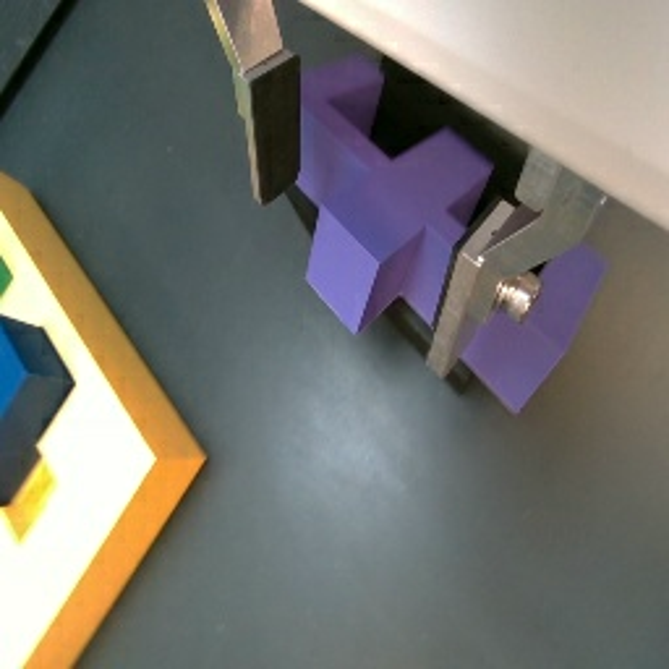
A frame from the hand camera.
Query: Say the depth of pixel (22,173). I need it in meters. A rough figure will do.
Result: I'd estimate 0.33 m.
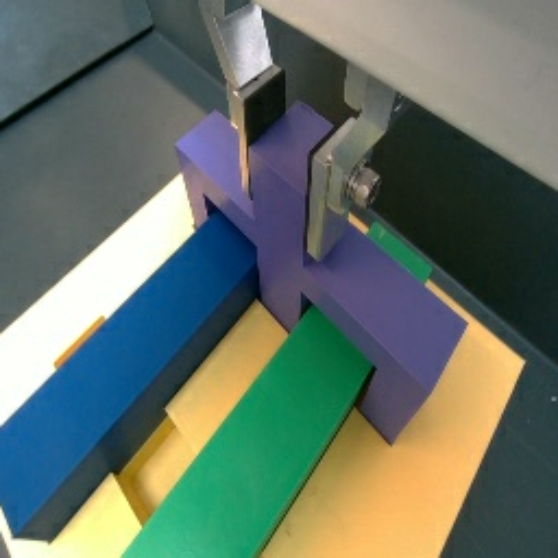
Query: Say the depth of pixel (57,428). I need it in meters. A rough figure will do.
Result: I'd estimate 0.15 m.
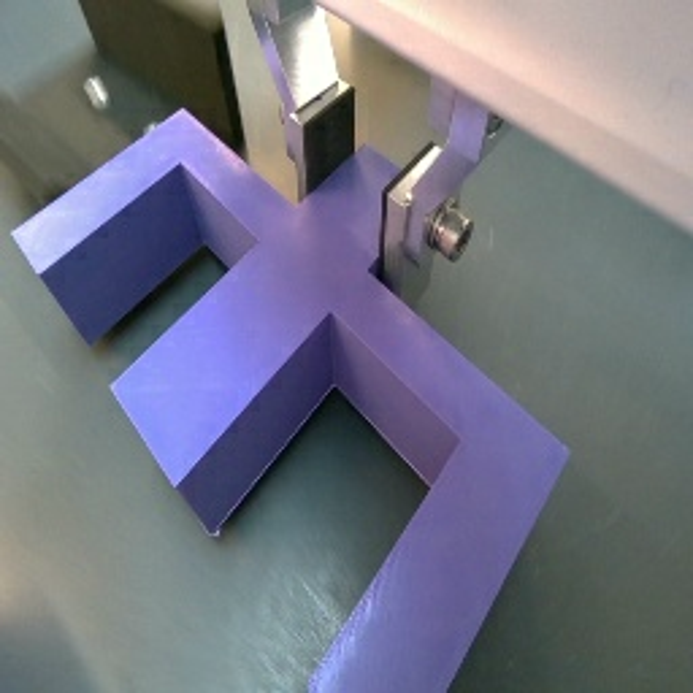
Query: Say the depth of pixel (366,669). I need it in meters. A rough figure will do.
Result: I'd estimate 0.09 m.
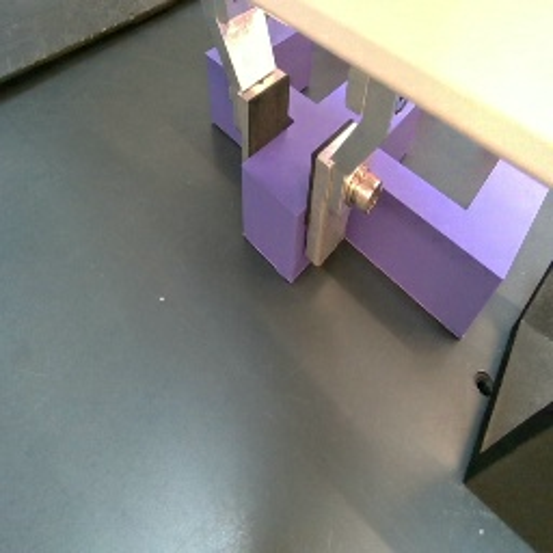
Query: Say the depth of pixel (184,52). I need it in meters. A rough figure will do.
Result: I'd estimate 0.23 m.
